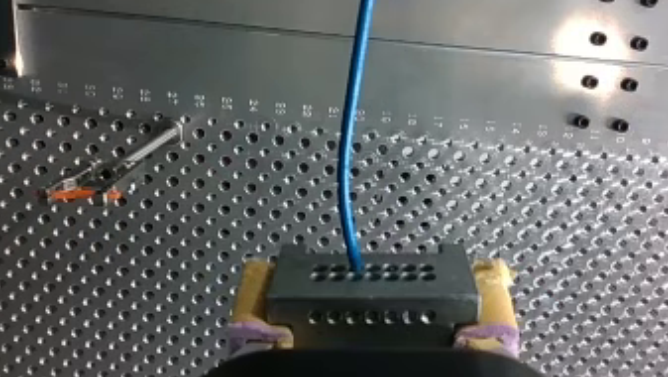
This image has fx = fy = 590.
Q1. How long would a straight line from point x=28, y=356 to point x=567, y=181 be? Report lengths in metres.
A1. 0.470 m

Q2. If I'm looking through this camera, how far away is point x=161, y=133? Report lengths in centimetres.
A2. 43.0 cm

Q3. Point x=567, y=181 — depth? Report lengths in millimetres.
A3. 458 mm

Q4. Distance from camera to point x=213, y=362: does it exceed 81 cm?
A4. No

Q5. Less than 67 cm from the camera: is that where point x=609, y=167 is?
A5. Yes

